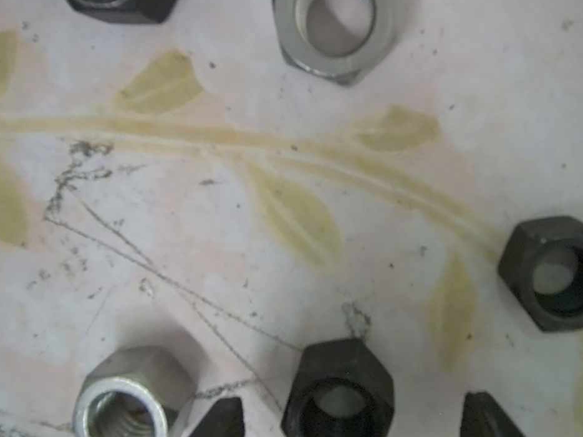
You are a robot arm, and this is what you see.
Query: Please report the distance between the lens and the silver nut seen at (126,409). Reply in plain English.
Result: Relative to the camera, the silver nut seen at (126,409) sits at a depth of 11.7 centimetres.
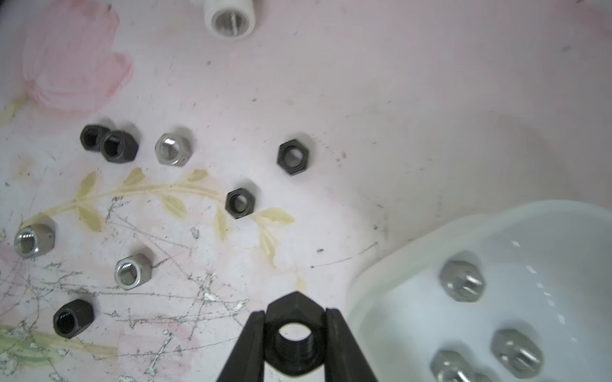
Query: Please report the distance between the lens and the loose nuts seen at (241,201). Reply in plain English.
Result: Relative to the camera, the loose nuts seen at (241,201) sits at a depth of 19.4 centimetres.
